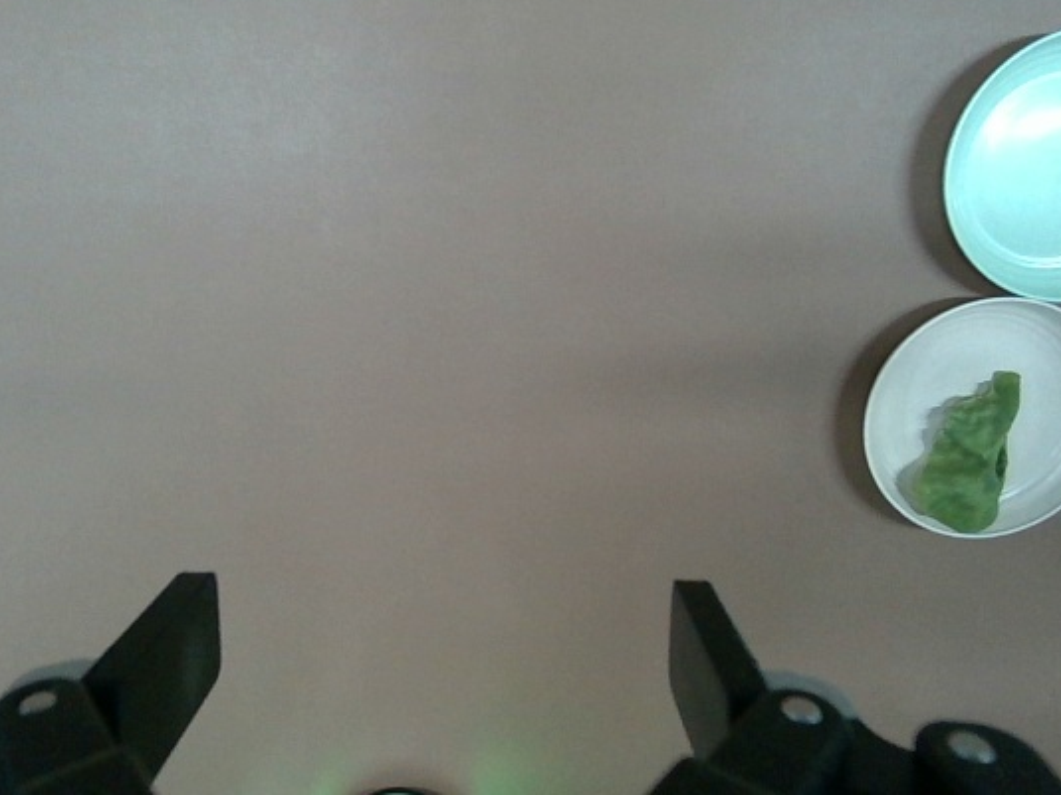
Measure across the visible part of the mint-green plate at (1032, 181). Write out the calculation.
Actual size ≈ 18.4 cm
Edges: (1033, 44), (1033, 298)
Apparent size = 298 - 44 = 254 px
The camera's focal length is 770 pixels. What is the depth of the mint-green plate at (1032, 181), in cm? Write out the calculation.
Depth = focal length × actual size / apparent size = 770 × 18.4 / 254 = 55.8 cm
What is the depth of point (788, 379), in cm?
61.4
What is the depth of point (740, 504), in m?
0.636
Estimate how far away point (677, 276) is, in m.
0.597
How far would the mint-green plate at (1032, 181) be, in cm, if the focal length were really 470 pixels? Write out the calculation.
Depth = focal length × actual size / apparent size = 470 × 18.4 / 254 = 34.0 cm
